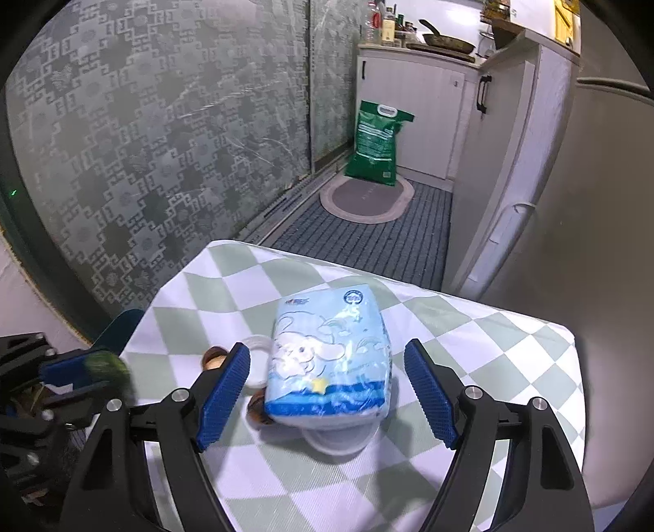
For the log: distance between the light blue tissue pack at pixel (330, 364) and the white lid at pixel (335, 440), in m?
0.039 meters

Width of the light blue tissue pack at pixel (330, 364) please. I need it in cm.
I'd estimate 5.7 centimeters.

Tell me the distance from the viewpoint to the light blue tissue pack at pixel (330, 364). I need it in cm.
About 11.1 centimeters from the camera.

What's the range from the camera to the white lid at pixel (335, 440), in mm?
Approximately 101 millimeters.

